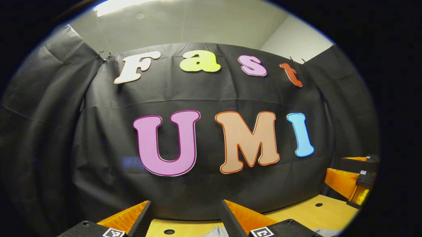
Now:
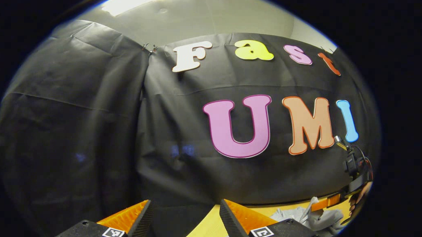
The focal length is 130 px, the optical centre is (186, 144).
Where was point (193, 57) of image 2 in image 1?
[138, 68]
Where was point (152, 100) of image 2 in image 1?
[89, 113]
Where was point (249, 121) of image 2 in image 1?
[176, 138]
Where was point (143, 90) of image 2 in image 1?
[84, 101]
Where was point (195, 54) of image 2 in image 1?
[140, 65]
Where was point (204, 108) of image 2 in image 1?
[134, 124]
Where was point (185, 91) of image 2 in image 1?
[120, 105]
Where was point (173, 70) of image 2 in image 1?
[115, 81]
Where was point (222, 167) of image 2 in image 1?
[150, 184]
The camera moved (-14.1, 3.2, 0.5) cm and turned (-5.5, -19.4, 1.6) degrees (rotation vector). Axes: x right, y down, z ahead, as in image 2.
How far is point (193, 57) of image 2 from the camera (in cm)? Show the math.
Match in image 1: (138, 68)
Lens distortion: too large to triangulate
Estimated depth ≈ 63.7 cm
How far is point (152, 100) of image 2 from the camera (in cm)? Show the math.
Match in image 1: (89, 113)
Lens distortion: too large to triangulate
Estimated depth ≈ 69.0 cm
